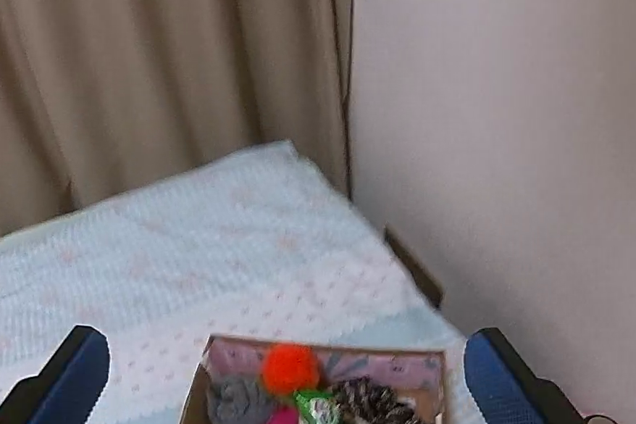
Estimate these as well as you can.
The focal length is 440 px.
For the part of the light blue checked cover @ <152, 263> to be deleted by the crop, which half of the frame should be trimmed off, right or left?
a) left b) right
a
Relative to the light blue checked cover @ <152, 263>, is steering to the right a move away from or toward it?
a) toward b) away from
b
